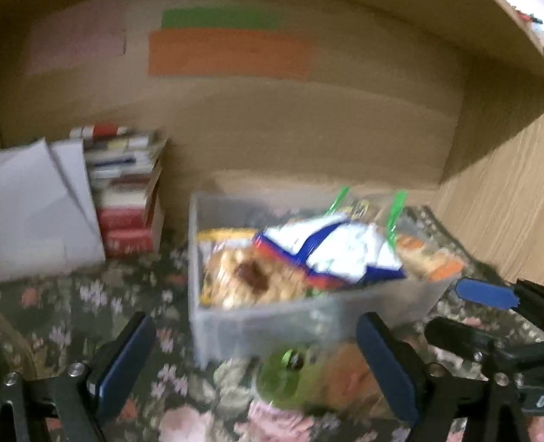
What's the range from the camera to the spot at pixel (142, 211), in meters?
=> 0.250 m
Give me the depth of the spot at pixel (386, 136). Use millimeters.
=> 383 mm
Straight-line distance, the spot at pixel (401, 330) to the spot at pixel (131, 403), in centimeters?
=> 25.9 cm
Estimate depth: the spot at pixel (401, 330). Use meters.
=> 0.233 m
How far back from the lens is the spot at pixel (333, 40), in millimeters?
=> 283 mm
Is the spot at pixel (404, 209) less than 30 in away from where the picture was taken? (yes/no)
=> yes
